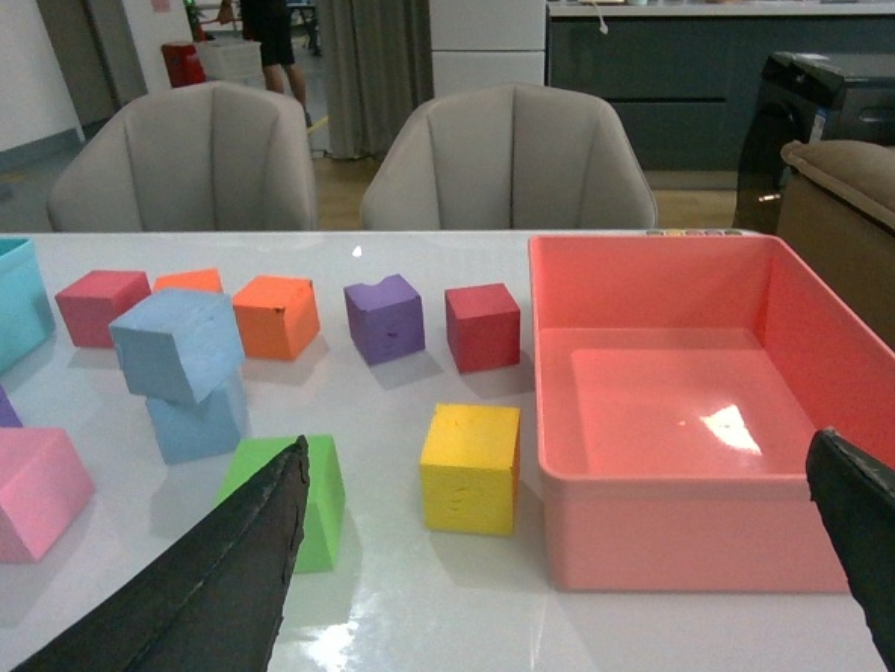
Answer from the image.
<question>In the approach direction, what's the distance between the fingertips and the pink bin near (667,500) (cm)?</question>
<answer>14.7 cm</answer>
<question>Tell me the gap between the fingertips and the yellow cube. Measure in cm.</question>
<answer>28.4 cm</answer>
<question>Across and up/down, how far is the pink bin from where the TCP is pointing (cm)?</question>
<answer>8.6 cm to the right / 16.9 cm down</answer>
